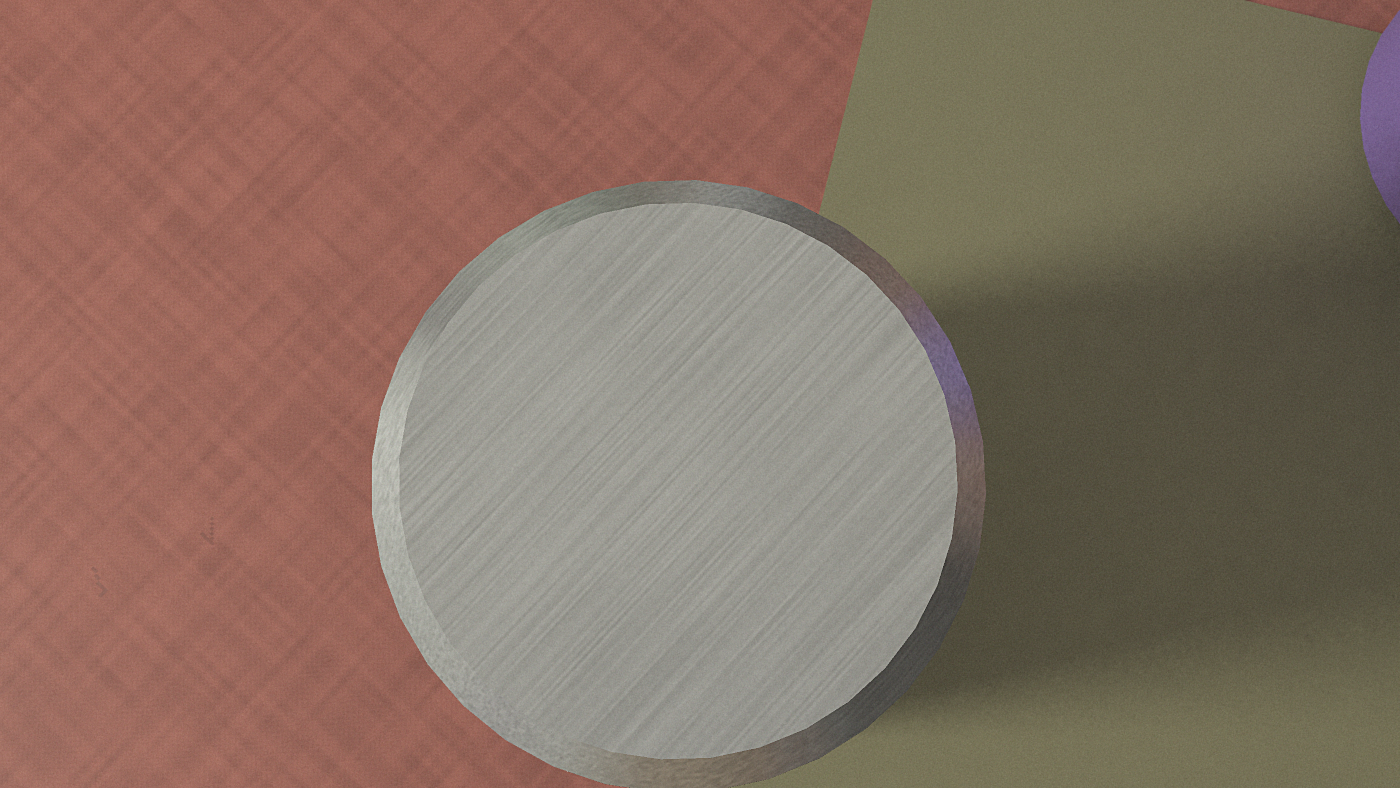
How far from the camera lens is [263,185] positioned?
1.036 feet

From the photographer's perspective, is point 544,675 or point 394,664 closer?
point 544,675

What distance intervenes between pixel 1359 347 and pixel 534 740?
190 millimetres

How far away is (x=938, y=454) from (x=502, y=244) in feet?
0.192

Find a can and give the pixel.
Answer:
[678,485]

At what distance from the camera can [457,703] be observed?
301 mm

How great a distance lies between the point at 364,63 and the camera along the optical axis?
1.048ft

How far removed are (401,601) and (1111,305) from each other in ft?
0.544

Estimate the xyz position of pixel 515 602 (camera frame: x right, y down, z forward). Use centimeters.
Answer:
(-2.2, 2.4, 19.4)

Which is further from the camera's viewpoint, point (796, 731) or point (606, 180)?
point (606, 180)

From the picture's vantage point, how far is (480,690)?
19.3 centimetres

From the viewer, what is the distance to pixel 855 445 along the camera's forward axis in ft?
0.644

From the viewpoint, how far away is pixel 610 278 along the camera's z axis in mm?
199

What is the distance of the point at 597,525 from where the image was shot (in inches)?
7.67

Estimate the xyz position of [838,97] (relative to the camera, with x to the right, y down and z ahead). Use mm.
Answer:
(27, -57, 318)

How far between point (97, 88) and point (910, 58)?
15.6 cm

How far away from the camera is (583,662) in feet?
0.632
